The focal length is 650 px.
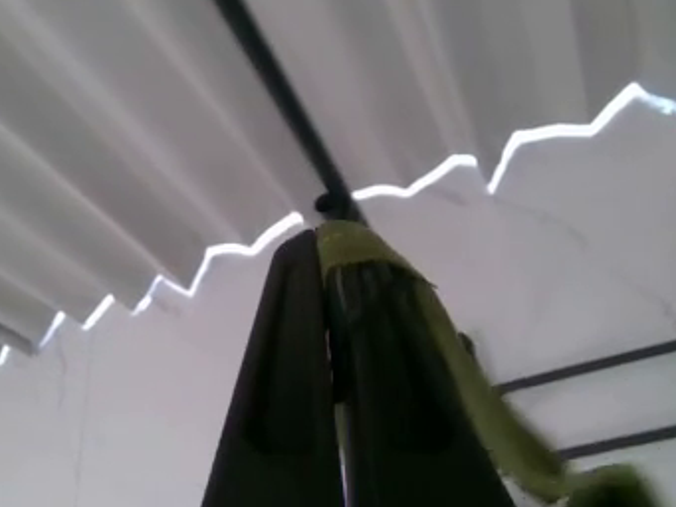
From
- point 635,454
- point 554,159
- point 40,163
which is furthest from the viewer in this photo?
point 554,159

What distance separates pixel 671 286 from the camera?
125.1cm

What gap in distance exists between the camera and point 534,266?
1.373 metres

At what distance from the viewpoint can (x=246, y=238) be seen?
164.5cm

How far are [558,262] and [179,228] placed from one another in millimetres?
874

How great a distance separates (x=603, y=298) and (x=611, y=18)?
0.534 m

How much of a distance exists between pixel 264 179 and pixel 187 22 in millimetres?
428

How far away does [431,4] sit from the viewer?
1.191 m

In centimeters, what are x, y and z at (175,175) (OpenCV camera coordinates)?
(-36.9, -17.7, 143.0)

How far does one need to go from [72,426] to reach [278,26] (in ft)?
3.651

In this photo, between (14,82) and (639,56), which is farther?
(639,56)

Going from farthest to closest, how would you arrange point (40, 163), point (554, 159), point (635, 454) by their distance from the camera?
point (554, 159), point (40, 163), point (635, 454)

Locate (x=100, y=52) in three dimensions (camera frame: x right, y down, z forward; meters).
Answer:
(-0.435, -0.369, 1.141)

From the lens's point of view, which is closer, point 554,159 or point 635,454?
point 635,454

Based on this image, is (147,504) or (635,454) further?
(147,504)

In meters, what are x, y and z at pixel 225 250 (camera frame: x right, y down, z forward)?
(-0.299, -0.006, 1.674)

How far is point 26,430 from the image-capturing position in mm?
1636

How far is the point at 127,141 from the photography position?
4.354 ft

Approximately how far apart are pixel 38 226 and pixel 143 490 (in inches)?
26.16

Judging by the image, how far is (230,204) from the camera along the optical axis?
153.3cm

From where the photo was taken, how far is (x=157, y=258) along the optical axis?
162.1 centimetres

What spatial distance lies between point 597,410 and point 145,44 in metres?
1.041

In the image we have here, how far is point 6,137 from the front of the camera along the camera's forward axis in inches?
48.67
